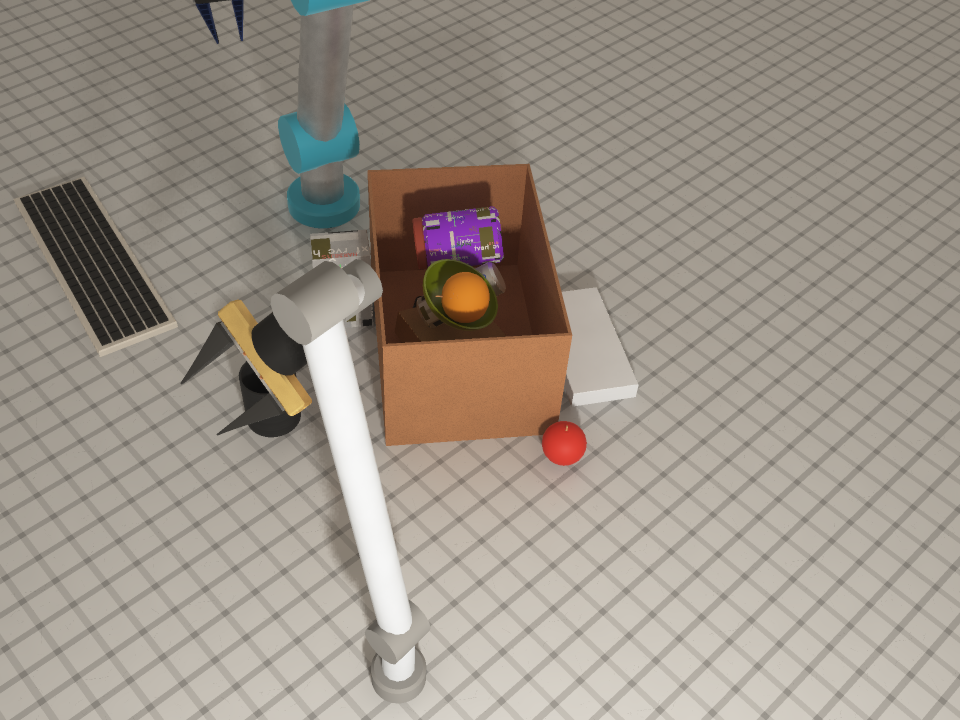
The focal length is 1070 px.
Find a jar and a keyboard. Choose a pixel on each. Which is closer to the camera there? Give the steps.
Jar: at (459, 237), depth ≈ 160.7 cm
Keyboard: at (94, 266), depth ≈ 179.9 cm
Compare the depths: 160.7 < 179.9
Answer: jar
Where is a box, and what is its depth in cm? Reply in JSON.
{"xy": [595, 353], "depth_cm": 169.9}
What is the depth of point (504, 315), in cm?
178.6
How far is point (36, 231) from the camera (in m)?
1.855
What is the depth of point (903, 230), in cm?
198.7
